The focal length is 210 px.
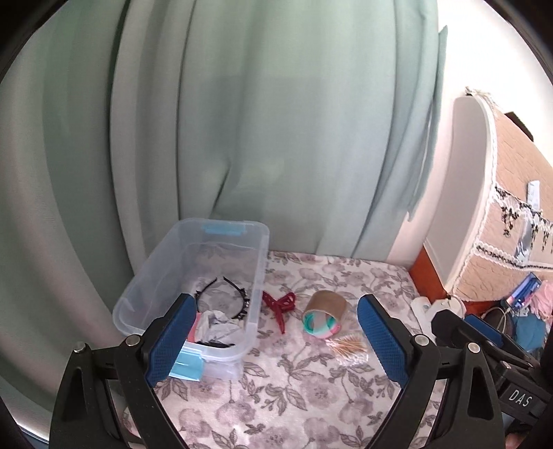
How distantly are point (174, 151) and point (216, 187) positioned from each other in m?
0.142

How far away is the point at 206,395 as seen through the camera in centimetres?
27.6

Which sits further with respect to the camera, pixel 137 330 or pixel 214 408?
pixel 214 408

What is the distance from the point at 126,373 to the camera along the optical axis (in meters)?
0.046

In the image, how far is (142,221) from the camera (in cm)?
36.3

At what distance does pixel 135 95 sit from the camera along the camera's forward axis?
0.771 ft

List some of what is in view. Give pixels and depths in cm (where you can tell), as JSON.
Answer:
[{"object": "floral cloth", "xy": [303, 390], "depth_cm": 29.9}, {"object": "tape roll", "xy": [326, 303], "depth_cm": 38.0}, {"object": "clear plastic box", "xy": [138, 300]}]

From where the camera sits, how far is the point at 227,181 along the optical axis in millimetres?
479

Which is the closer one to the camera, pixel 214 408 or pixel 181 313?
pixel 181 313

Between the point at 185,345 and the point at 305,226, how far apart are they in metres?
0.419

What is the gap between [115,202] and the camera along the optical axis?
326 millimetres

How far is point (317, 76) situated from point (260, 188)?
0.282m

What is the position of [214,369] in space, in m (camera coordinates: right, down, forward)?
(-0.091, 0.200, 0.266)

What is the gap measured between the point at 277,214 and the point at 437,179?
1.500 feet

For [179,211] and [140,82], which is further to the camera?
[179,211]

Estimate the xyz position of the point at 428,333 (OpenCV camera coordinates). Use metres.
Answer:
(0.360, 0.228, 0.362)

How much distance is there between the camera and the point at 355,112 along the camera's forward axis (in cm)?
35.8

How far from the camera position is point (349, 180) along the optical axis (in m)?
0.446
